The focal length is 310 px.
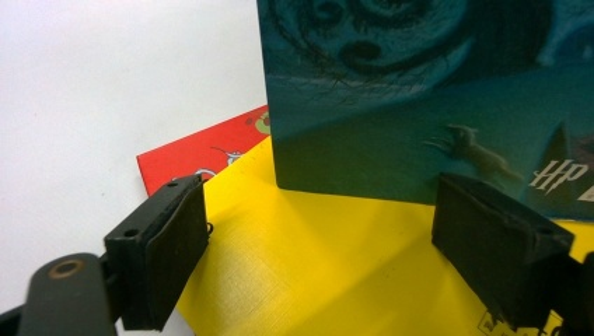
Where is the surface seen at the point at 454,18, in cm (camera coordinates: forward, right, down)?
(6.4, 3.3, -3.2)

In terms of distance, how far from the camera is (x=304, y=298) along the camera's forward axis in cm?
8.8

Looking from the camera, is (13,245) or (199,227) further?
(13,245)

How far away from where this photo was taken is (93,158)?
0.519 ft

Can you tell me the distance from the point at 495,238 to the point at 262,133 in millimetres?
109

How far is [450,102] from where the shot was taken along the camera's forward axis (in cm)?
7.7

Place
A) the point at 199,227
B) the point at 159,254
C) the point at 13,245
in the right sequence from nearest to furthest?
the point at 159,254, the point at 199,227, the point at 13,245

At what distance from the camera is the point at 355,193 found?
94 mm

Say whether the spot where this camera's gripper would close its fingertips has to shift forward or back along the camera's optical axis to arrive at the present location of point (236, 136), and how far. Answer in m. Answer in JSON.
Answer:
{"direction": "forward", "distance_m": 0.036}

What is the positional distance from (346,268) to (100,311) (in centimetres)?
6.5

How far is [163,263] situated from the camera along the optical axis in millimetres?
64

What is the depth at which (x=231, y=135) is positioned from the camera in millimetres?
151

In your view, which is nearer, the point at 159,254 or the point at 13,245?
the point at 159,254

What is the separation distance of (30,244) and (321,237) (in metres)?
0.129

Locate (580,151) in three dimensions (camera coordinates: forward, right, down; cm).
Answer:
(7.9, 7.4, -0.4)

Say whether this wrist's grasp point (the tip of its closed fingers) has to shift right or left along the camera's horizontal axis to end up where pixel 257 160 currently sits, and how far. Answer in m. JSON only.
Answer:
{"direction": "left", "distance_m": 0.025}

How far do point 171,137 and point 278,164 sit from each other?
9.8cm

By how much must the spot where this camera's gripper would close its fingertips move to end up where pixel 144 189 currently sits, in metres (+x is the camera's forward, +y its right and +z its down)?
(0.033, -0.083, 0.003)

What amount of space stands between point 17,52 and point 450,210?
0.290m

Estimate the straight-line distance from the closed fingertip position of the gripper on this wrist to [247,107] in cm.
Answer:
8.8

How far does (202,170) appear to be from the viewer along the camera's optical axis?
139 mm

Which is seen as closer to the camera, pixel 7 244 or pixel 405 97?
pixel 405 97

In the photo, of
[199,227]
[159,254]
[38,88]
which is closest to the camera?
[159,254]

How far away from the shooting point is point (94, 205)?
14.2 cm

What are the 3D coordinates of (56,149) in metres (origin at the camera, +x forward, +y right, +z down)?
(0.163, -0.130, -0.010)

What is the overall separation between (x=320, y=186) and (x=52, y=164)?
5.82 inches

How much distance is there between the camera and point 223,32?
0.226 m
